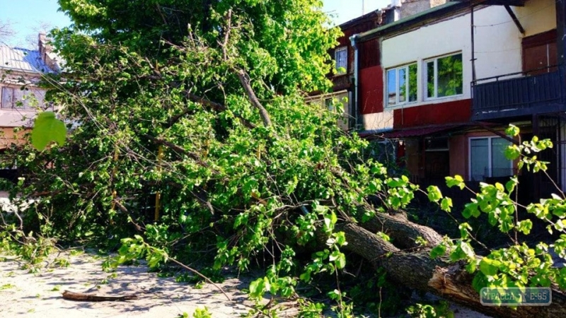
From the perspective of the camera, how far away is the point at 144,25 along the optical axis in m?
12.1

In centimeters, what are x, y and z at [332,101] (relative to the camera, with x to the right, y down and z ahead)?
(94, -108, 864)

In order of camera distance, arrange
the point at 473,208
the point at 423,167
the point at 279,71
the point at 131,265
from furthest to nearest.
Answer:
the point at 423,167 > the point at 279,71 > the point at 131,265 > the point at 473,208

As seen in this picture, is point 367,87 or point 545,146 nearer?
point 545,146

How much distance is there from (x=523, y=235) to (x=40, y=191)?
9854 millimetres

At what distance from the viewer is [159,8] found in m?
11.6

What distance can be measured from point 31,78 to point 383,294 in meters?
9.63

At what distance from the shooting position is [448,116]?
14.2 meters

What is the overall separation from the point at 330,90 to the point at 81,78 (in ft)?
28.2

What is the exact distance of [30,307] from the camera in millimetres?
5605

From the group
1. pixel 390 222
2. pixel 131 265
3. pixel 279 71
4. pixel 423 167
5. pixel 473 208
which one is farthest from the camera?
pixel 423 167

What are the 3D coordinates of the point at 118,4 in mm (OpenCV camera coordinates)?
(-4215, -3962, 11805)

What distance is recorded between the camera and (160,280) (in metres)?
6.91

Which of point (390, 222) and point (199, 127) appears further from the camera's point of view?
point (199, 127)

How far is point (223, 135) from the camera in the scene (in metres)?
10.7

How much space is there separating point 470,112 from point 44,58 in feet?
80.8

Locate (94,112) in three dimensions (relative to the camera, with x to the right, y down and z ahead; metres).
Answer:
(-3.86, -0.96, 9.42)

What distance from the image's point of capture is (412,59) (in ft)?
50.6

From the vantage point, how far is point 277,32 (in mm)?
12547

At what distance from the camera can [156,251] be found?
15.5 ft

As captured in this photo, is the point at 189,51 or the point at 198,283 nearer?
the point at 198,283

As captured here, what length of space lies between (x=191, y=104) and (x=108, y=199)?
2.44m

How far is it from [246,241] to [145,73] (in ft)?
17.7
